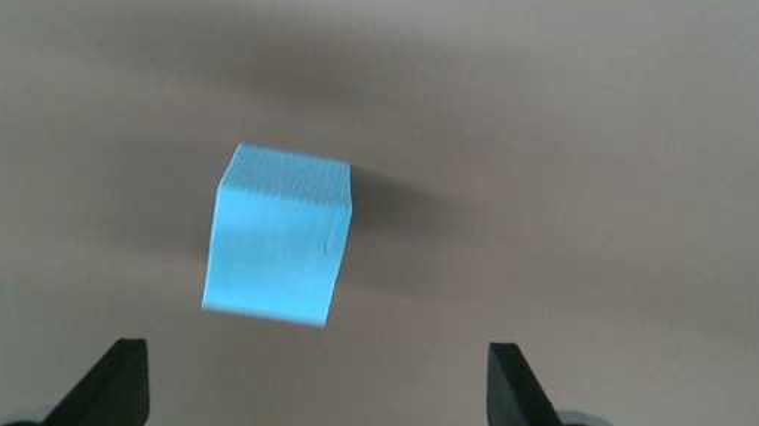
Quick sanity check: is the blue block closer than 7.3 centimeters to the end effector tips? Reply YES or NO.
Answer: NO
